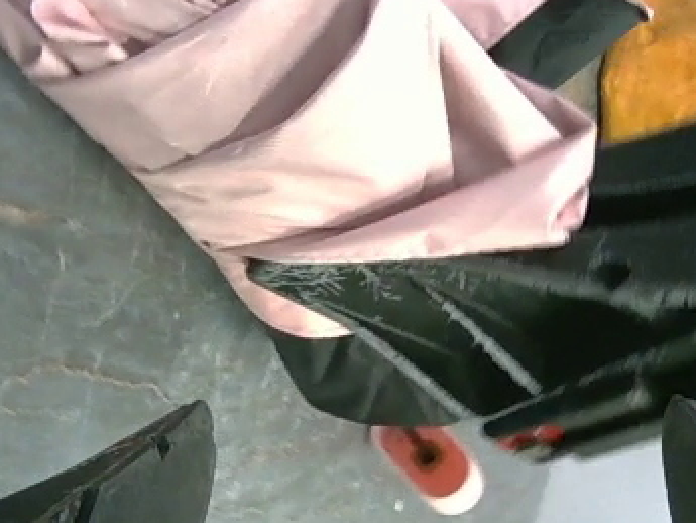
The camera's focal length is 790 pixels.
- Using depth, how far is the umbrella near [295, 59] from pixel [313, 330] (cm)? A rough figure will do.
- 8 cm
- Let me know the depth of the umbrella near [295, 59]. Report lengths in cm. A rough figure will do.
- 14 cm
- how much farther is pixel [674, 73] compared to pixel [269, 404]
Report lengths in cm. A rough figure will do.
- 34 cm
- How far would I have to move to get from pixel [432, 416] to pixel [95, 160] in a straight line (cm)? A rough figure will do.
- 11 cm
